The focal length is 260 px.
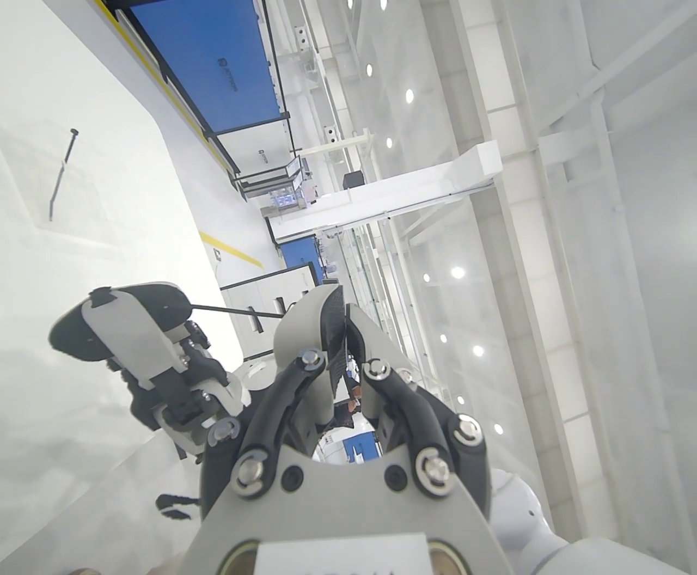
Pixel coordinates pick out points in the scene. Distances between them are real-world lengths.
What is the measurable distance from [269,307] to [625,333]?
3228 mm

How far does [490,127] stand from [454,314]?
274.2 cm

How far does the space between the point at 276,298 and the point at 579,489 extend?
4359 millimetres

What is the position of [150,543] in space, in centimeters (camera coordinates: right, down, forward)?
(-19.8, 24.1, 23.8)

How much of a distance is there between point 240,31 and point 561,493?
617.9cm

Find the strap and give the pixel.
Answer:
[233, 311]

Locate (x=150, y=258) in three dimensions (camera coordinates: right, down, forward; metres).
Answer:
(-0.301, -0.071, 0.376)

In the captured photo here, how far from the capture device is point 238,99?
2266mm

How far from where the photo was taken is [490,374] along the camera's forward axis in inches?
157.57

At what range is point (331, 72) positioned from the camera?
430.9cm

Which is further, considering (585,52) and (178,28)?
(585,52)

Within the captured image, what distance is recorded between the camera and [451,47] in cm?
295.3

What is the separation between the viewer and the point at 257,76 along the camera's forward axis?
2.10 metres

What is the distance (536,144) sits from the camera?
9.053 feet

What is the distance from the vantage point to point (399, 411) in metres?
0.08

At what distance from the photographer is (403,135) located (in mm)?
3960

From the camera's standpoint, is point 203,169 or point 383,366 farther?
point 203,169
